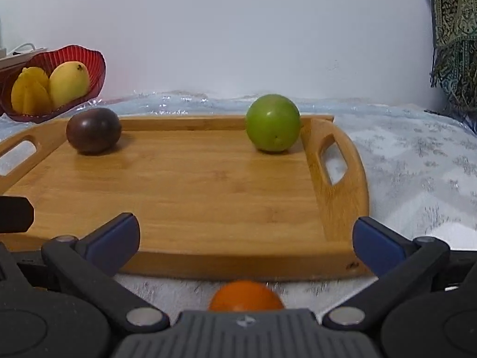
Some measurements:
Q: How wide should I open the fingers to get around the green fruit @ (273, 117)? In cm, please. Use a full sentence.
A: Measured across, the green fruit @ (273, 117) comes to 5.5 cm.
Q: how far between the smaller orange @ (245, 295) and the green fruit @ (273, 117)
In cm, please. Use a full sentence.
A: As the crow flies, the smaller orange @ (245, 295) to the green fruit @ (273, 117) is 20.7 cm.
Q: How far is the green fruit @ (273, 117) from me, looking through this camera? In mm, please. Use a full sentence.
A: The depth of the green fruit @ (273, 117) is 338 mm.
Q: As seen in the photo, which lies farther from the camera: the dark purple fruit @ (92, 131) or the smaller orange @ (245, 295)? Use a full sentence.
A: Given the dark purple fruit @ (92, 131) and the smaller orange @ (245, 295), the farther one from the lens is the dark purple fruit.
